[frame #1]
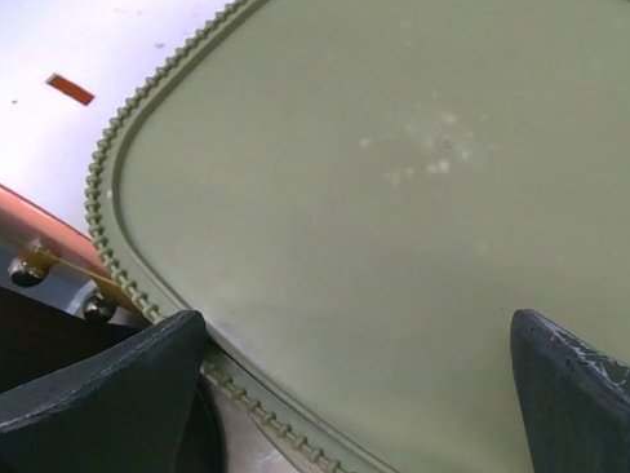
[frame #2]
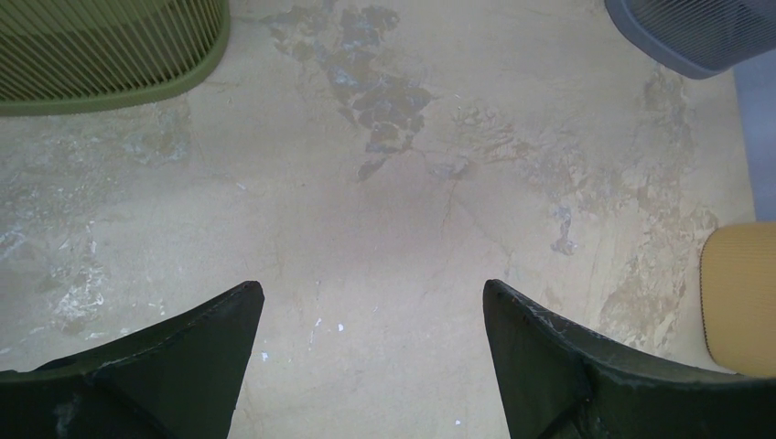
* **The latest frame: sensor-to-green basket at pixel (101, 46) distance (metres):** 0.240
